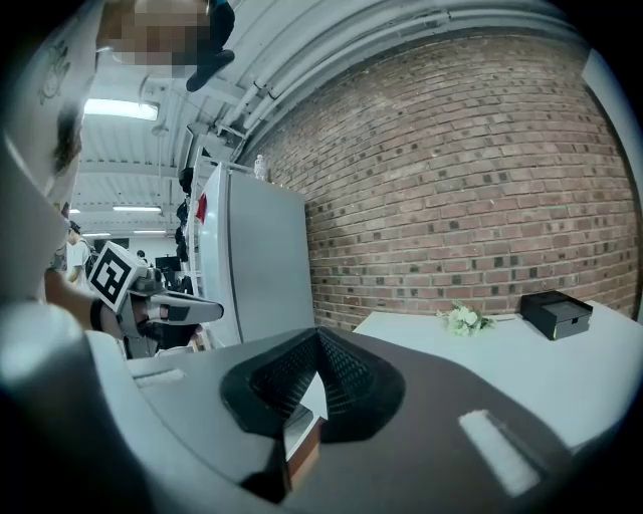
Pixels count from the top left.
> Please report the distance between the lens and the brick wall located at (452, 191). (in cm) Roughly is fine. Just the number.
51
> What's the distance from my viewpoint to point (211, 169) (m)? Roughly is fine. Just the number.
0.99
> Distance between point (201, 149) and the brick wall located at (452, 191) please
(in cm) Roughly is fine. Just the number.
165
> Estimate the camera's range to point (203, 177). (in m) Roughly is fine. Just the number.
1.01
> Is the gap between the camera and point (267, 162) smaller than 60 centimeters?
No.
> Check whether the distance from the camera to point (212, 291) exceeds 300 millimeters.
Yes.
